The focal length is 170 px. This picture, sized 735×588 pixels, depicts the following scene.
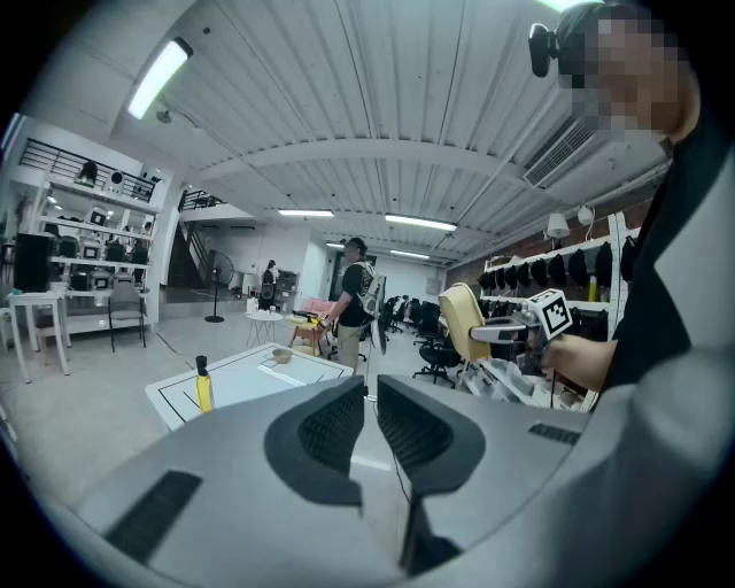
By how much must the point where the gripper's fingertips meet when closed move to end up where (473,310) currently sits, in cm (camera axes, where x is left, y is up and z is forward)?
(-20.2, 1.9, 20.5)

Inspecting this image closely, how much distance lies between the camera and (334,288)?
5.350 metres

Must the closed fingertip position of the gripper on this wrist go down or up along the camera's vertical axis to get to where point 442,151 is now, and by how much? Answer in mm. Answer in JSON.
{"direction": "up", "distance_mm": 1559}

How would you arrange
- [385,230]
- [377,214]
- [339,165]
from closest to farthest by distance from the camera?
[339,165] < [377,214] < [385,230]

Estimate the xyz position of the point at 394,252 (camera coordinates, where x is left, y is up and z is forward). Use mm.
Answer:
(-745, 1175, 4833)

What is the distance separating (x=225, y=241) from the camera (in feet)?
14.327

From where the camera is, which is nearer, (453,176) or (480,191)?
(480,191)

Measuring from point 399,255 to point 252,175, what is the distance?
401.3 centimetres

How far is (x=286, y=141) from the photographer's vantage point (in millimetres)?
1663

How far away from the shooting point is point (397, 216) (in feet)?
9.027

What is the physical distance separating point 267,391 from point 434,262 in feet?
16.655

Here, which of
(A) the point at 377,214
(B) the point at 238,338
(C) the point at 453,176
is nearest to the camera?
(C) the point at 453,176

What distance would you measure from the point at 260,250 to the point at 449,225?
4914mm

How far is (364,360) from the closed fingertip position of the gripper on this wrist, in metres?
3.027

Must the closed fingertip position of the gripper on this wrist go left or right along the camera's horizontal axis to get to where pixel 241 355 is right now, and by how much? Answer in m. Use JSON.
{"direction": "left", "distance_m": 0.709}

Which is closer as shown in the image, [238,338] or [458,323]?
[458,323]

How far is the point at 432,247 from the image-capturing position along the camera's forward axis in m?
4.558

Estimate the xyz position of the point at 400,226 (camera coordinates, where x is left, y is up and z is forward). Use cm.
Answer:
(-78.2, 163.3, 406.4)

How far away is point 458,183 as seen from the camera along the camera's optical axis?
198.4cm

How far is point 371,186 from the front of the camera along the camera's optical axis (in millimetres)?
2591

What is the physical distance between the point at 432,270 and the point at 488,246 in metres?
1.763

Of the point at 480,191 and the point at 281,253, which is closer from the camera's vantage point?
the point at 480,191

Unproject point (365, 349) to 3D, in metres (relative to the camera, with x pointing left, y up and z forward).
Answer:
(0.052, -1.165, 3.468)

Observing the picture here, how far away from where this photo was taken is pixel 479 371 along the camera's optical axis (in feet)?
6.679

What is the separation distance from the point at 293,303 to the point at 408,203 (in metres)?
3.937

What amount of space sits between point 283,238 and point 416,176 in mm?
4010

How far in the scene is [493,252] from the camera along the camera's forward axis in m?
3.252
